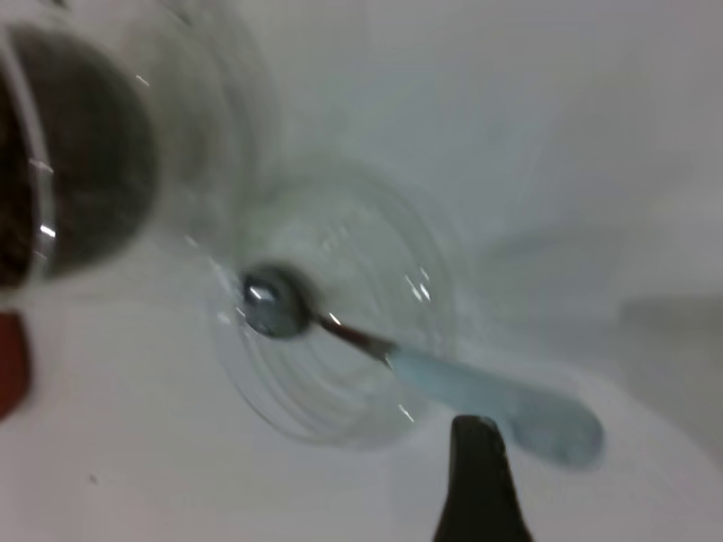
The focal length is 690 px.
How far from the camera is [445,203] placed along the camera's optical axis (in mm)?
197

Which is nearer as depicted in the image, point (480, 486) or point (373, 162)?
point (480, 486)

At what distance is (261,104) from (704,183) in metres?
0.141

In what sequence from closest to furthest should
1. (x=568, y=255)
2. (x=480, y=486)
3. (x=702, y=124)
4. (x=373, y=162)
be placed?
1. (x=480, y=486)
2. (x=702, y=124)
3. (x=568, y=255)
4. (x=373, y=162)

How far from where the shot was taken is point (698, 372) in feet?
0.532

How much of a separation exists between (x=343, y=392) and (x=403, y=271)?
53 mm

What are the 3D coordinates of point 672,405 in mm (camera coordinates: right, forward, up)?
(77, 168, -31)

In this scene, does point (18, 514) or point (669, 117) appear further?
point (18, 514)

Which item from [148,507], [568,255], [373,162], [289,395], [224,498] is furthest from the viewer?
[148,507]

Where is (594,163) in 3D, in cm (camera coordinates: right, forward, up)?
(5.8, 16.8, 2.8)

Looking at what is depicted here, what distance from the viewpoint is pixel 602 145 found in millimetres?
166

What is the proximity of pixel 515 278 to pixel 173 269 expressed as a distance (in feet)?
0.508

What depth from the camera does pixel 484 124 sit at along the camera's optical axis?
184 millimetres

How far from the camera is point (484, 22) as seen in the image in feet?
0.585

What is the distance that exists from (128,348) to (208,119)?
0.131m

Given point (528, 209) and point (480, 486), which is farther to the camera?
point (528, 209)

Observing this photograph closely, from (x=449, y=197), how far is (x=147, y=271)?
0.157 metres

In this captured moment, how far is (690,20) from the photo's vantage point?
0.149 meters

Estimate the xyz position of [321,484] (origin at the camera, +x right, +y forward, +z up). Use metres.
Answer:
(-0.013, 0.254, -0.076)

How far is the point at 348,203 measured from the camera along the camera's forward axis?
8.63 inches

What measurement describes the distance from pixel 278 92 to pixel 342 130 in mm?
30

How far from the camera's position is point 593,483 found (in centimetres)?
18.5

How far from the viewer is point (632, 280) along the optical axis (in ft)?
0.551
